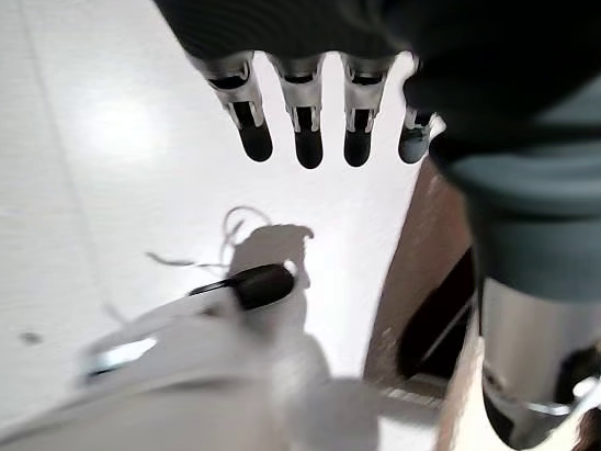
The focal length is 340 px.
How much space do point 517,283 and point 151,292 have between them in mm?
575

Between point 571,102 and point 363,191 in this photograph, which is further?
point 363,191

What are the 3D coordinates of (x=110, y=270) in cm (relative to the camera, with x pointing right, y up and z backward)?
(-29.9, -7.2, -55.1)

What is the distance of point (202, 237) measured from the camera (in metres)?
0.564

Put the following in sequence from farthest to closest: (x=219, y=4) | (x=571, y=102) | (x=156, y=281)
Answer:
(x=156, y=281), (x=219, y=4), (x=571, y=102)

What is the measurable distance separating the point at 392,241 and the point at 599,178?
0.560 meters

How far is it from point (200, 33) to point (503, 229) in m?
0.076

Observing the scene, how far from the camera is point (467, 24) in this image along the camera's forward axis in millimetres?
52

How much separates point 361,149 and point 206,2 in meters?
0.133

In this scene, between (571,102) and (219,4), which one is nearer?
(571,102)

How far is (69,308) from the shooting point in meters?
0.548

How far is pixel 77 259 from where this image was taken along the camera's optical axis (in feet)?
1.783

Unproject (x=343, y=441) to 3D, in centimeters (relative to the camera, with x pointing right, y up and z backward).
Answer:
(8.4, -42.2, -63.5)

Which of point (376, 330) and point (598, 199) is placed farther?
point (376, 330)

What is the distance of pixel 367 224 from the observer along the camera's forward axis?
59.3 cm

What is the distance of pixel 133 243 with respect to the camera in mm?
553

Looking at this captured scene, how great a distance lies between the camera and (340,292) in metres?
0.601

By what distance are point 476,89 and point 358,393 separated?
67.0cm

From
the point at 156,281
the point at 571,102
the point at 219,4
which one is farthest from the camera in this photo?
the point at 156,281

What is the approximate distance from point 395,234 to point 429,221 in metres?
0.065

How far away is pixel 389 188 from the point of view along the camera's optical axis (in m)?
0.588

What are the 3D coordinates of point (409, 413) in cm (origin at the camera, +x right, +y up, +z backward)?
(22.2, -38.2, -66.3)

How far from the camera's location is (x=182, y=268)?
56.4cm
